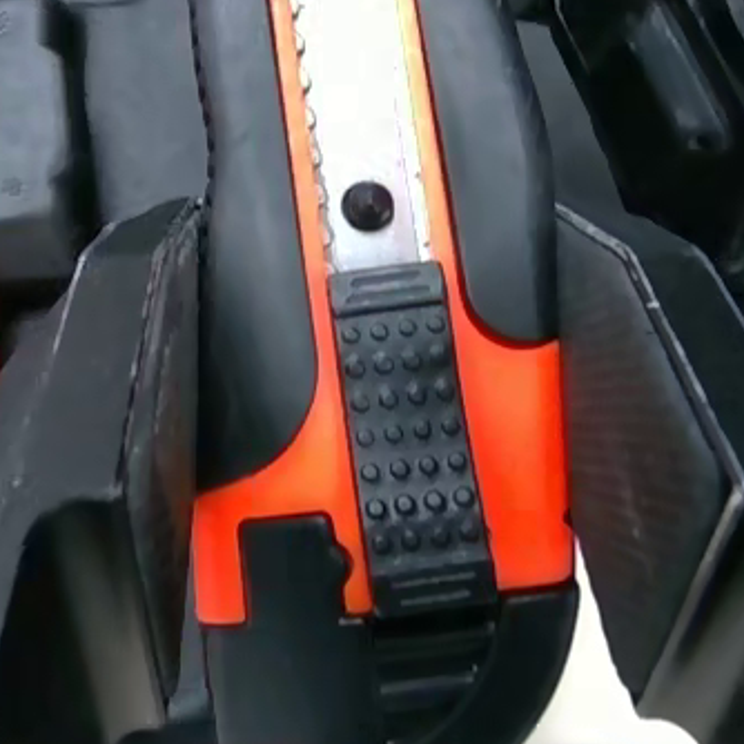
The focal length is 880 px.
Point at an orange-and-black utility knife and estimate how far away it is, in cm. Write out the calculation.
Pixel: (384, 451)
Endpoints: (208, 250), (553, 238)
Span in pixels = sqrt((553 - 208)**2 + (250 - 238)**2) = 345 px
Actual span ~ 3.7 cm
Distance = focal length * actual span / span in pixels = 880 * 3.7 / 345 = 9.4 cm
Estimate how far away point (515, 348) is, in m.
0.09
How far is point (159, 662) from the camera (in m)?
0.07
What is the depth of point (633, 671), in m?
0.07
